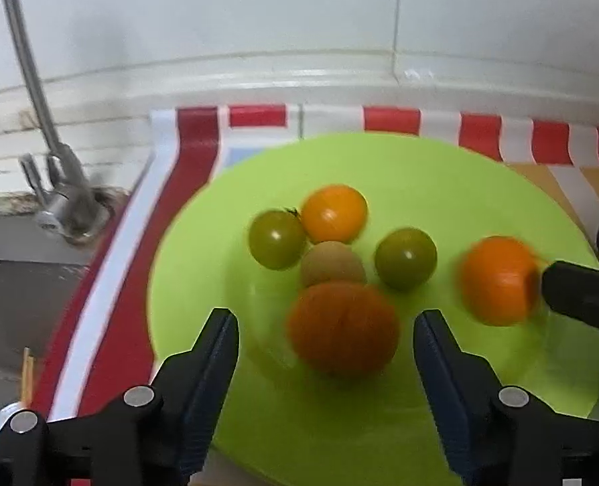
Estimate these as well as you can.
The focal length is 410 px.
[request] Give the depth of the faucet at pixel <15, 27> relative to the camera. In inches, please.
[reply] ~6.1 inches
[request] Which lies at a shorter distance from the camera: the dark orange at pixel <344, 327> or the green plate at pixel <396, 173>?
[reply] the dark orange
[request] Checking: how far is the surface at <595, 331> from my camera right now in inches?
[reply] ~5.7 inches
[request] Which is nearer to the camera, would you say: the surface at <552, 236> or the surface at <582, 213>?
[reply] the surface at <552, 236>
[request] What's the distance to the surface at <259, 288> from the camera position in inches?
[reply] ~7.5 inches
[request] When you look at this picture and think about how far things are from the camera, which would you say is nearer, the surface at <64, 274> or the surface at <181, 349>?
[reply] the surface at <181, 349>
[request] What's the camera depth reading for the surface at <563, 63> in inches?
[reply] ~10.0 inches
